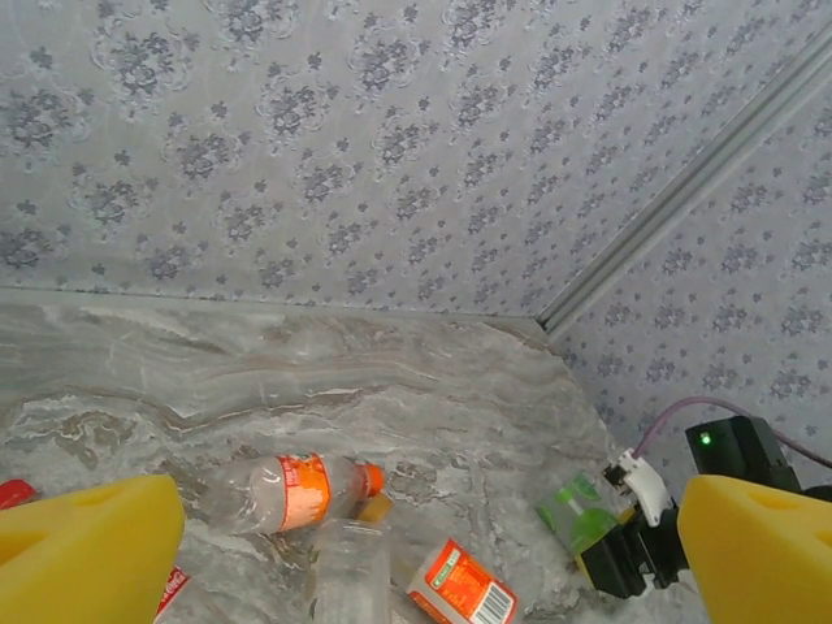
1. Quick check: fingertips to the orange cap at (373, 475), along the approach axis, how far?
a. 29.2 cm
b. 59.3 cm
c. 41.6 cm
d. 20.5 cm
a. 29.2 cm
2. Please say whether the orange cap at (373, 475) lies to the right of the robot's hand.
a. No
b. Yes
a. No
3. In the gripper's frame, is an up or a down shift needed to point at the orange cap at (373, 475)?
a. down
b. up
a. down
